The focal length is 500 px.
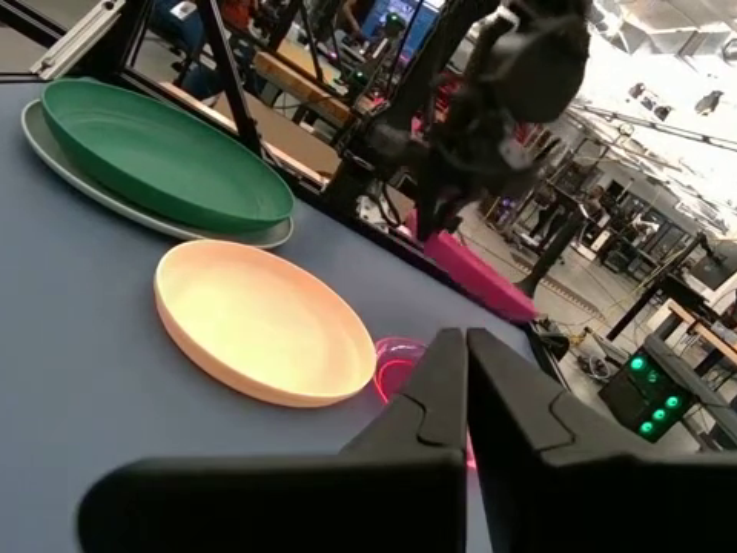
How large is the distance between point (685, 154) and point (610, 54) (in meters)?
1.073

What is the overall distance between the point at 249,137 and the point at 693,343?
358.6 centimetres

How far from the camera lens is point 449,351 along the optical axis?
0.090m

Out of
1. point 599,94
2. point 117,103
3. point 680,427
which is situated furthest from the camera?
point 599,94

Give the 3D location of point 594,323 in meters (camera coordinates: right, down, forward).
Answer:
(1.889, 0.391, 4.053)

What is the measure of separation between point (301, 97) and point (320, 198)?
1.203 meters

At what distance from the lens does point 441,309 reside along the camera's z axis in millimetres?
664

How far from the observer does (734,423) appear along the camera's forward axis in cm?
268.9

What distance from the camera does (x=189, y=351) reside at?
0.330 m

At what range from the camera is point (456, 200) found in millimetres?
469

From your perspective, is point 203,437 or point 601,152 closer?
point 203,437

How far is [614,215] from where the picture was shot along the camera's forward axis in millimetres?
4319

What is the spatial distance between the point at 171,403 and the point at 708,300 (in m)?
3.867

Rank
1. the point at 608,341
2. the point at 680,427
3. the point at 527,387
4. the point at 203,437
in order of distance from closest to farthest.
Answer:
the point at 527,387 < the point at 203,437 < the point at 680,427 < the point at 608,341

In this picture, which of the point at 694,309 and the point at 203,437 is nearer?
the point at 203,437

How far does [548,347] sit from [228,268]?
1.640ft

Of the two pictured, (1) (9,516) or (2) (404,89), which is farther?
(2) (404,89)

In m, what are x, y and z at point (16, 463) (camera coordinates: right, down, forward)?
(-0.149, 0.079, 0.223)

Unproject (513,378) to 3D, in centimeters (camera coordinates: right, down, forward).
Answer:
(2.3, 1.6, 7.8)

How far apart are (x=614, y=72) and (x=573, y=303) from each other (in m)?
2.022

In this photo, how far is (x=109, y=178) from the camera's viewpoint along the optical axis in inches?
16.66

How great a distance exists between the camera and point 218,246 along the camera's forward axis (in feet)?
1.414

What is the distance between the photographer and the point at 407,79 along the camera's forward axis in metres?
0.658
